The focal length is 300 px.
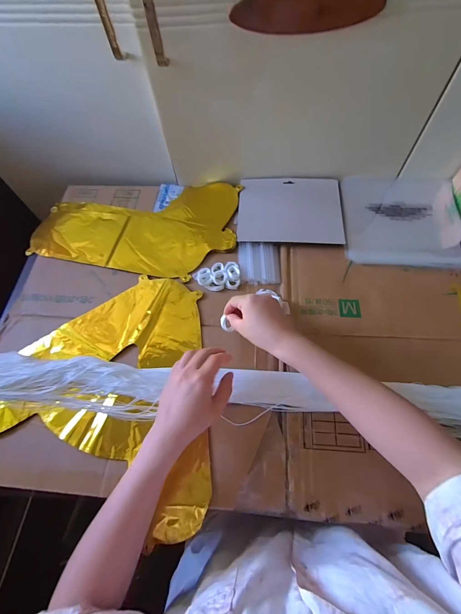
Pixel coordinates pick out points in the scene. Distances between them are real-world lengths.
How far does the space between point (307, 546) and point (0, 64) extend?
1.073 meters

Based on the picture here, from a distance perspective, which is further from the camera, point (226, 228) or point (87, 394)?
point (226, 228)

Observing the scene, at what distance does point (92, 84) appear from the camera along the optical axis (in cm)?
77.4

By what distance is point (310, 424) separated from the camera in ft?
1.387

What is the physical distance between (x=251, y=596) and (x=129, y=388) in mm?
275

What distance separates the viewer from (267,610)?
0.832 ft

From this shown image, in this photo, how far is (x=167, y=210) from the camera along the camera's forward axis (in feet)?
2.018

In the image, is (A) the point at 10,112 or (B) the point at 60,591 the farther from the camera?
(A) the point at 10,112

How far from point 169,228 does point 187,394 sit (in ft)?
1.179

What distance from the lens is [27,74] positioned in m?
0.694

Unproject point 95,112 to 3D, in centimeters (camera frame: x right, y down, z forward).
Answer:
(-37.1, -53.4, 81.3)

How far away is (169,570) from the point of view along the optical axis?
1.487ft

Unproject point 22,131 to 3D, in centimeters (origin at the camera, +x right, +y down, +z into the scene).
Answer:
(-52.4, -44.2, 74.6)

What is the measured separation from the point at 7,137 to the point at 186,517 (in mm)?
917

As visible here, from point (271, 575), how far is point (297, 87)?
2.443 feet

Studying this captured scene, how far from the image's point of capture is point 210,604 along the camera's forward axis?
264 mm

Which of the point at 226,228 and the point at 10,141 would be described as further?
the point at 10,141

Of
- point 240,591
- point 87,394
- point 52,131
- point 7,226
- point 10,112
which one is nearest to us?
point 240,591

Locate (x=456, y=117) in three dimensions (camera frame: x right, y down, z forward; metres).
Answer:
(0.489, -0.411, 0.641)

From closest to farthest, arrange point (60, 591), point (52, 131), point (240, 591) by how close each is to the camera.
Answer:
point (240, 591), point (60, 591), point (52, 131)

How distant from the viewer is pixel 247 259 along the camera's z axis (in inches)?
21.13

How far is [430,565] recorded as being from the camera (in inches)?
11.73

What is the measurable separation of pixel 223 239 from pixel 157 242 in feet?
0.417
